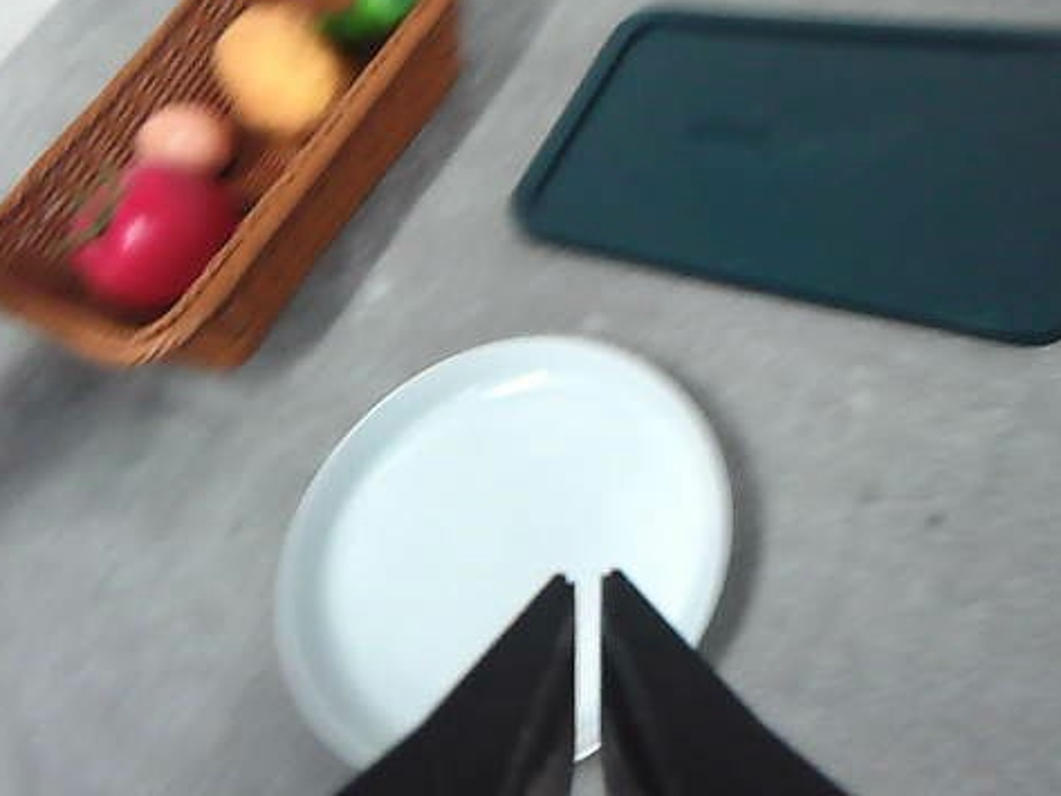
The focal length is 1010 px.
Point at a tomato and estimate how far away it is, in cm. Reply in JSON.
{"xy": [169, 218], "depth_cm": 49.2}
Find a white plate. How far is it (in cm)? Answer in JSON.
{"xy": [537, 456], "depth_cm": 42.3}
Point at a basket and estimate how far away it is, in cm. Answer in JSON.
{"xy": [303, 184], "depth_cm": 48.2}
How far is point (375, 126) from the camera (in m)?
0.529
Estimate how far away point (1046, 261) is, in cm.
39.1
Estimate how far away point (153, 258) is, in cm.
49.1
